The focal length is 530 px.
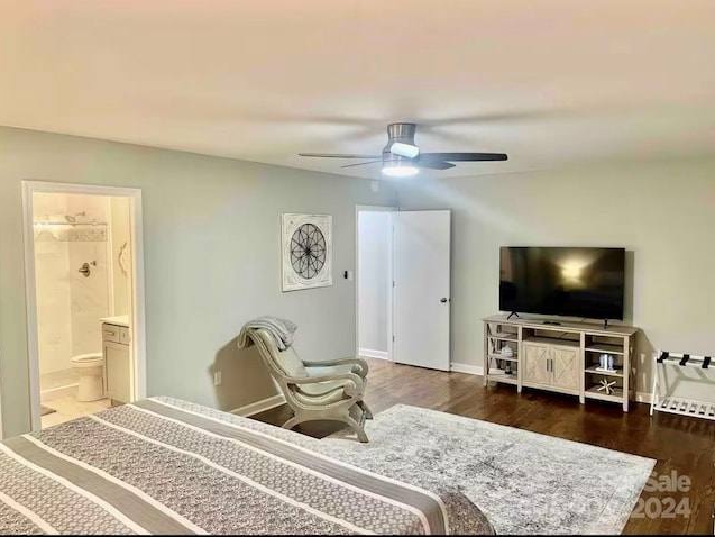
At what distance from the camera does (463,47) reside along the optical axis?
1.99 m

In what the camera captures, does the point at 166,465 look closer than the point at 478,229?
Yes

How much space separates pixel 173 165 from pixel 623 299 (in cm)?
440

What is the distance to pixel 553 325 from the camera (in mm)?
5479

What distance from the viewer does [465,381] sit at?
612 cm

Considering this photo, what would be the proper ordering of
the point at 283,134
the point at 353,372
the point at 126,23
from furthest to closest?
1. the point at 353,372
2. the point at 283,134
3. the point at 126,23

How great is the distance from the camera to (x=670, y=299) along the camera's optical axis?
5148 mm

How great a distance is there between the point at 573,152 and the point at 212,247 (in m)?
3.17

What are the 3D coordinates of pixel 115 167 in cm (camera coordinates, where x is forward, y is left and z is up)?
(390, 177, 73)

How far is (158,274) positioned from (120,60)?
7.84 ft

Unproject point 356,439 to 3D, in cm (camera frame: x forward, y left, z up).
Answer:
(431, 1, -138)

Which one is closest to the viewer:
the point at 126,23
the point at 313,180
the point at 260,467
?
the point at 126,23

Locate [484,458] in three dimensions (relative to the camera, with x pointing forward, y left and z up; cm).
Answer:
(391, -93, -139)

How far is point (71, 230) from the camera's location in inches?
224

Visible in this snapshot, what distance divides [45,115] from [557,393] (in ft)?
16.9

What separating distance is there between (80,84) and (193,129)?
1.06m

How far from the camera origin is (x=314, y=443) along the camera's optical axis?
8.32ft

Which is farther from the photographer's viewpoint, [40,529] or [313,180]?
[313,180]

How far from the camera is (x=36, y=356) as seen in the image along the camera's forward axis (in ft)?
11.5

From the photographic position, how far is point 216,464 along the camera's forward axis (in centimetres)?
219

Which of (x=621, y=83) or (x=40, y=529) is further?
(x=621, y=83)

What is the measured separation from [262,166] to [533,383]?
11.6 ft

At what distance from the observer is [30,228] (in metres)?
3.45
